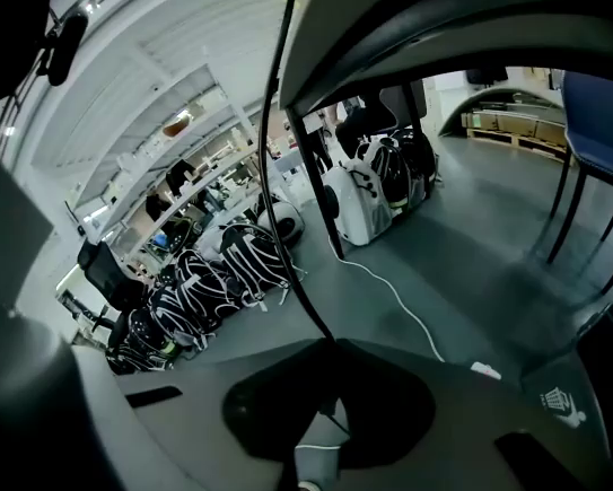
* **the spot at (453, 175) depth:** 92.5 cm
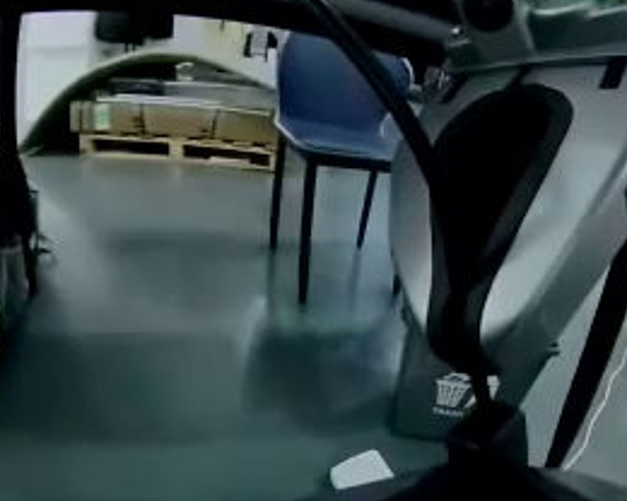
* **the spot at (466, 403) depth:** 56.3 cm
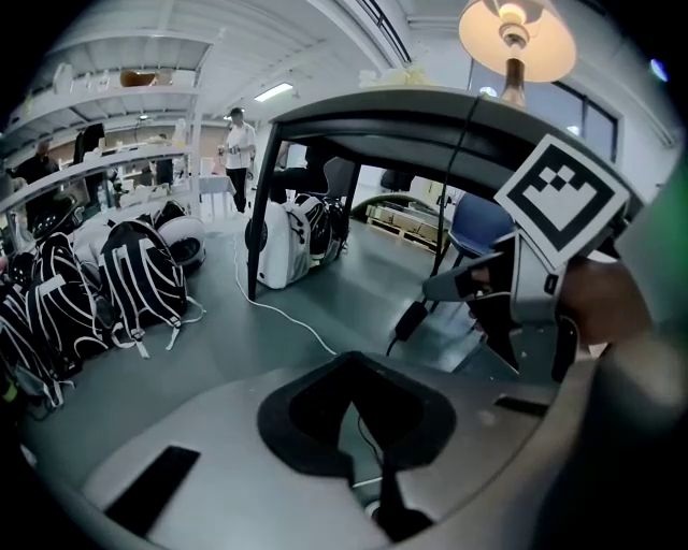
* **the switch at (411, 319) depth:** 21.7 cm
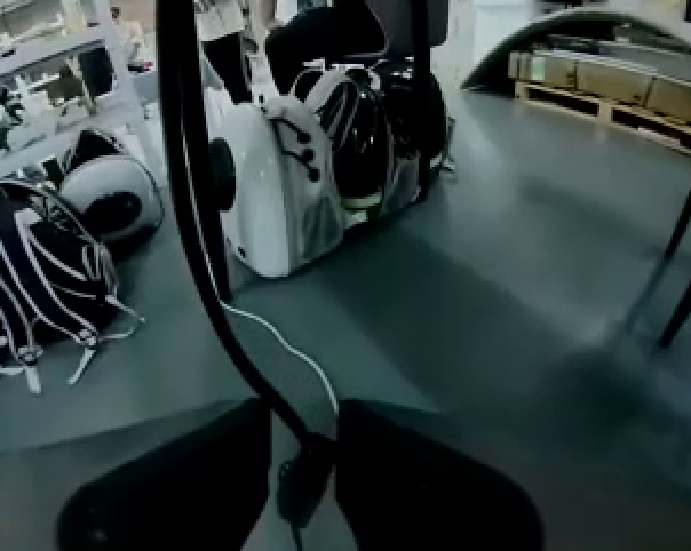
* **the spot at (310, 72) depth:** 75.9 cm
